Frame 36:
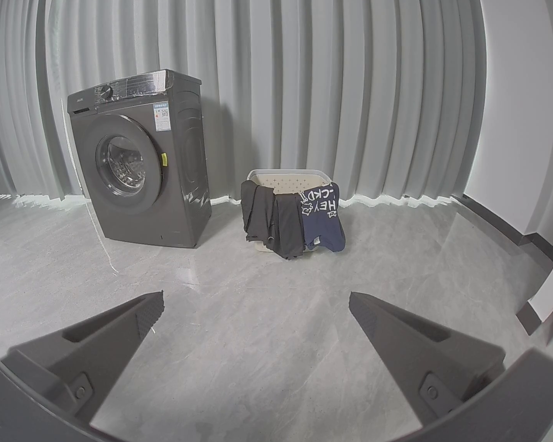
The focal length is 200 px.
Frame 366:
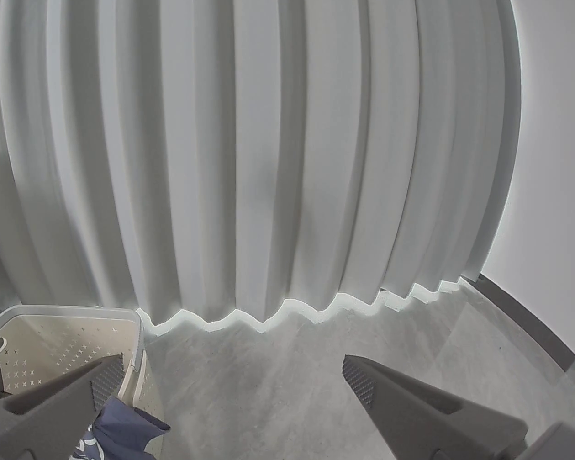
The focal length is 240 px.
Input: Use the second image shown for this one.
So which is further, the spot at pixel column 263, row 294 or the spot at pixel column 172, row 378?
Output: the spot at pixel column 263, row 294
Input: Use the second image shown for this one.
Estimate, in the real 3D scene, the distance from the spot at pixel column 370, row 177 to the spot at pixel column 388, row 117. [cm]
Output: ~20.8 centimeters
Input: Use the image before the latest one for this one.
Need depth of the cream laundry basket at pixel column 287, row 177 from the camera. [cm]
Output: ~104.1 centimeters
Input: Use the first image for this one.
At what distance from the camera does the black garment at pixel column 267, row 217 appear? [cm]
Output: ~81.6 centimeters
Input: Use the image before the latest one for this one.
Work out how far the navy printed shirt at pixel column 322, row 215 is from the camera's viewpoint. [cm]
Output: ~84.1 centimeters
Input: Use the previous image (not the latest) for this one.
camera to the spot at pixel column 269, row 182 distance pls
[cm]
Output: ~104.6 centimeters
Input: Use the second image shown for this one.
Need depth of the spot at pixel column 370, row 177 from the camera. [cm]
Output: ~82.8 centimeters
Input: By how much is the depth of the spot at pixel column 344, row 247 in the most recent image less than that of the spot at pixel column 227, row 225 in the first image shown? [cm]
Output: 31.3 centimeters
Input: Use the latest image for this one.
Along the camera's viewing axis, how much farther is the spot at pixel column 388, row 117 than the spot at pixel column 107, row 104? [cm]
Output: ~25.3 centimeters
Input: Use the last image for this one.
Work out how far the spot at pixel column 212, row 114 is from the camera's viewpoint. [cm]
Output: ~58.1 centimeters
